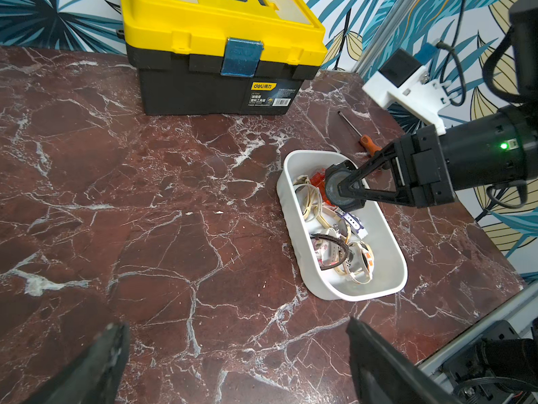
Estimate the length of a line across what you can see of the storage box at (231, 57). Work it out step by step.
Real span: about 34.6 cm
Endpoints: (128, 57), (324, 57)
Span in the image = 324 - 128 = 196 px
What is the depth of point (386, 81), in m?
0.24
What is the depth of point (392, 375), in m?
0.07
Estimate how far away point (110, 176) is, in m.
0.36
